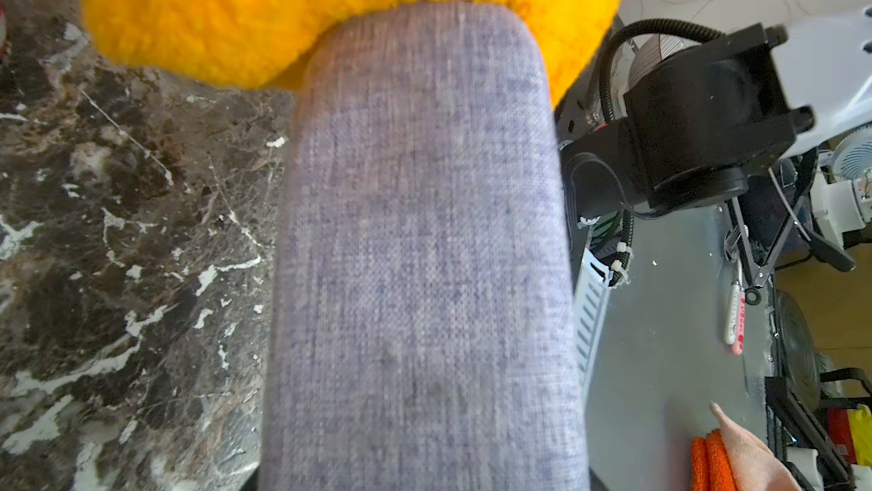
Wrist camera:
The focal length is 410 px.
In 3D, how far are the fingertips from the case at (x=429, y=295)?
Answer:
Roughly 1.9 in.
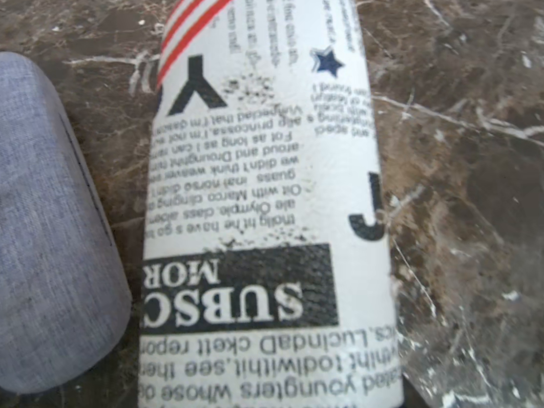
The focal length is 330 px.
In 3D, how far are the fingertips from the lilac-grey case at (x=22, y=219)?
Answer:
Roughly 4.9 in.
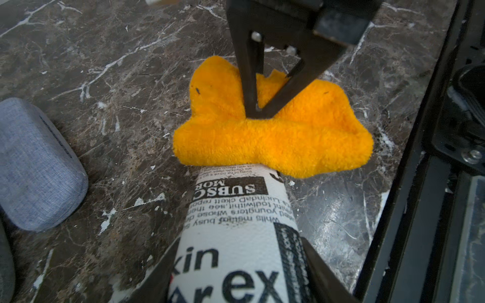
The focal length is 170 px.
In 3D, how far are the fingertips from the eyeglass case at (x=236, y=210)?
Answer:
Roughly 1.0 in.
